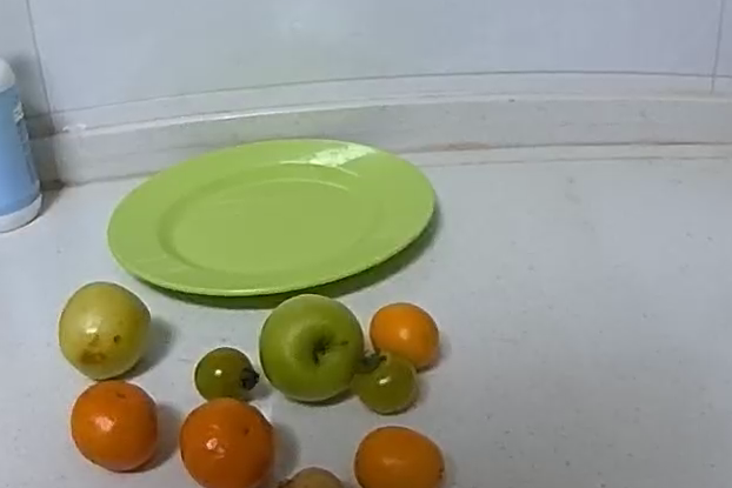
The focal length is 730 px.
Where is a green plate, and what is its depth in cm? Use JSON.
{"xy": [272, 219], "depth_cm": 49.0}
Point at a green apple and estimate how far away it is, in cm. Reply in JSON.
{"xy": [310, 348], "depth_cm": 32.3}
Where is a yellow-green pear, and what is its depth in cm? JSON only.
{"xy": [104, 331], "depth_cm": 33.7}
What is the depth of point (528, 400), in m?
0.342
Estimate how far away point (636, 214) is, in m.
0.498
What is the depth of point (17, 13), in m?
0.497
